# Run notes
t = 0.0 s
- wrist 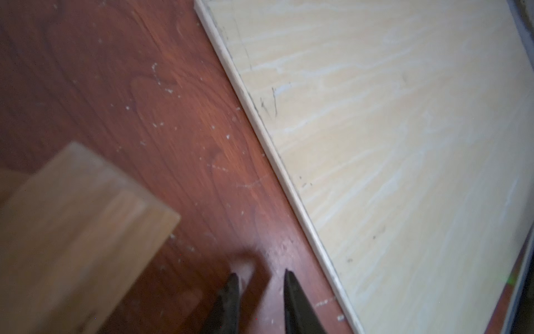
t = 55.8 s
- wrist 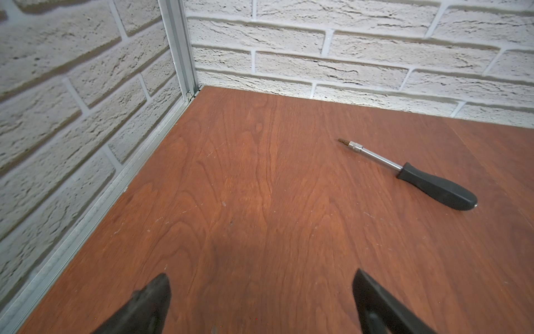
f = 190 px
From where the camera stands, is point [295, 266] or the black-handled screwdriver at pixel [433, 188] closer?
point [295, 266]

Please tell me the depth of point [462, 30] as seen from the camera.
0.333 m

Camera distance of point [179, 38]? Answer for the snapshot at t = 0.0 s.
0.106 m

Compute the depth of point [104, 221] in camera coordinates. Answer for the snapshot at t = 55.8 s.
0.222 m

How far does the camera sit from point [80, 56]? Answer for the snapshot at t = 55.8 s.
0.212 m

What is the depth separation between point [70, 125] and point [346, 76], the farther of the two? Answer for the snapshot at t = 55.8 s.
0.191 m

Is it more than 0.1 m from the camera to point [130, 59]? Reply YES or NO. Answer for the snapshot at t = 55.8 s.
YES

